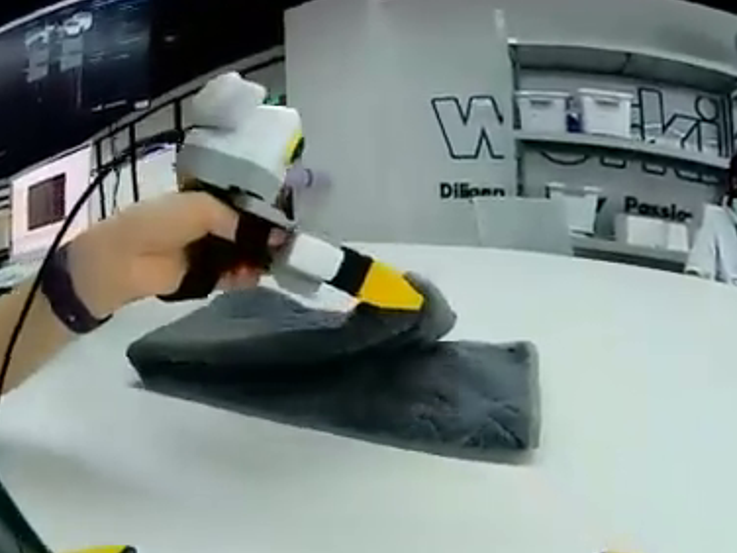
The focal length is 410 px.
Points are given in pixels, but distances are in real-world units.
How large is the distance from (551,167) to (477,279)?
224.7cm

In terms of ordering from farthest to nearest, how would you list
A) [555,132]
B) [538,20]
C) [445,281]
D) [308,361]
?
1. [538,20]
2. [555,132]
3. [445,281]
4. [308,361]

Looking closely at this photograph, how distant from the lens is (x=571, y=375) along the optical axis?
366 mm

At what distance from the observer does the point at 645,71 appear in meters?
2.03

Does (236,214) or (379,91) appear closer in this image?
(236,214)

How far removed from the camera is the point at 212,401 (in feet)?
1.13

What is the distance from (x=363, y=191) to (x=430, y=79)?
101.7 cm

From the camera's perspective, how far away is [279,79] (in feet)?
12.60

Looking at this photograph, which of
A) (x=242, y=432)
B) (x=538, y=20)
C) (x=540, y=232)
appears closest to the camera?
(x=242, y=432)

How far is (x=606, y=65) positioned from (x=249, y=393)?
9.351 ft

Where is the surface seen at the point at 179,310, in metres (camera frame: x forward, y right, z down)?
(0.683, -0.337, 0.051)

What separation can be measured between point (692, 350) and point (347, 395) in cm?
45.2

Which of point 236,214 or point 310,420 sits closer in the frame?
point 236,214

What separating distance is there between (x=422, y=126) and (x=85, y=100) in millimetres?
2529

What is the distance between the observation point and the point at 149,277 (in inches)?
8.61

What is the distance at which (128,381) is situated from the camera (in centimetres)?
39.5

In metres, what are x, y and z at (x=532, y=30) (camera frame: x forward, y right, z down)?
(2.474, 1.160, -1.866)

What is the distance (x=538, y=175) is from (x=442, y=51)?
1.16m

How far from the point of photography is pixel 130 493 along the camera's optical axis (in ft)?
0.71

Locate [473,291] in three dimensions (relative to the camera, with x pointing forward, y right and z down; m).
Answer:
(0.705, 0.182, 0.023)

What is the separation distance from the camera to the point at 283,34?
3465 mm

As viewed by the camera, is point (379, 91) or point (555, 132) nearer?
point (555, 132)

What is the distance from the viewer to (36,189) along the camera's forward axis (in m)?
0.77
